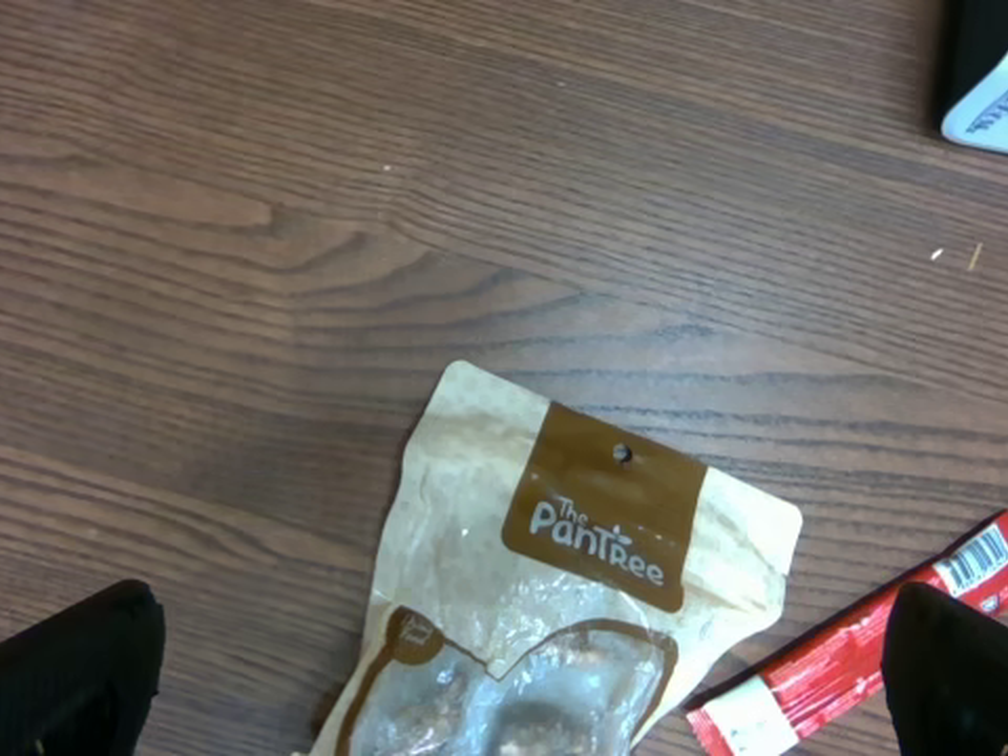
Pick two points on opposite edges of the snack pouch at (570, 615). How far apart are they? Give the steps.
Actual size ≈ 13.4 cm
Opposite edges: (379, 556), (713, 660)
Size in the image = √((713 - 379)² + (660 - 556)²) = 350 px
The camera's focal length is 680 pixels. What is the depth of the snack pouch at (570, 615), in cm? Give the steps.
Distance = focal length × actual size / size in the image = 680 × 13.4 / 350 = 26.0 cm
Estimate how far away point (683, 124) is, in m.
0.290
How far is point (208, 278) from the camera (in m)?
0.279
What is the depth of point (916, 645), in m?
0.081
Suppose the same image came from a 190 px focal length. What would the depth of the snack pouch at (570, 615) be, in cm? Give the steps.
Distance = focal length × actual size / size in the image = 190 × 13.4 / 350 = 7.3 cm
